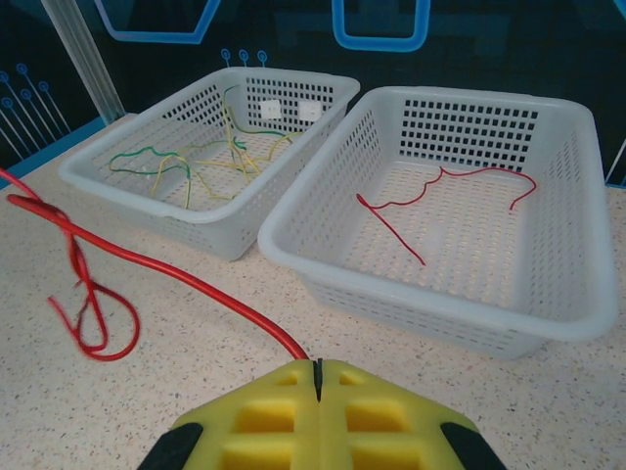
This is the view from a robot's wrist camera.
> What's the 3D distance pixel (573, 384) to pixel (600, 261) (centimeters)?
11.2 cm
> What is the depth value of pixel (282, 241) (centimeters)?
33.5 cm
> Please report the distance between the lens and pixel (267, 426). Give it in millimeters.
73 mm
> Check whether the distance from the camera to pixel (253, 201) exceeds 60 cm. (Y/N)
N
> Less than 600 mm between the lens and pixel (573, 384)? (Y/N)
Y
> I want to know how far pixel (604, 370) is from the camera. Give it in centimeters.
31.7 cm
